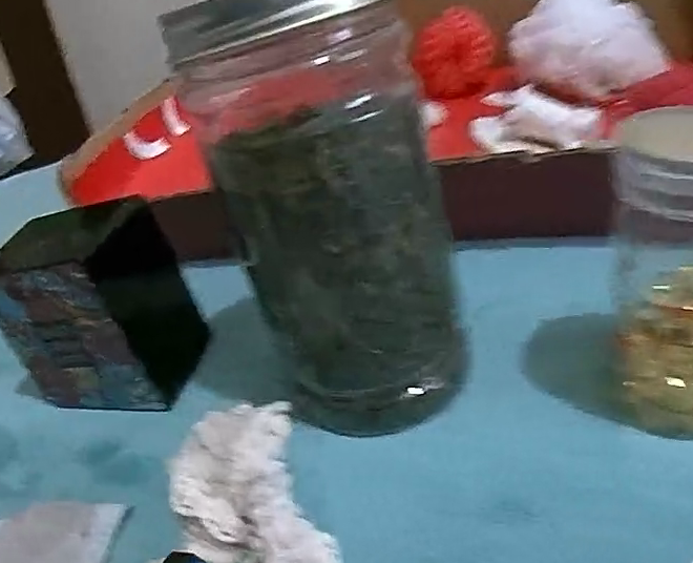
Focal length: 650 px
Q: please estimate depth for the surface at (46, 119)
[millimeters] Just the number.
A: 1577
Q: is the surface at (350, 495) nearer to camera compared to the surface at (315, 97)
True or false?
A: false
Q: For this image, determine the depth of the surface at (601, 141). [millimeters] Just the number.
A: 316
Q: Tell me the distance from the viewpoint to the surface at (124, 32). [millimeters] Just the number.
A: 1543
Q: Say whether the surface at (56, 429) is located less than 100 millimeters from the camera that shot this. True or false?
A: false
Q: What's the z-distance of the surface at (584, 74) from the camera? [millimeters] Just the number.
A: 347
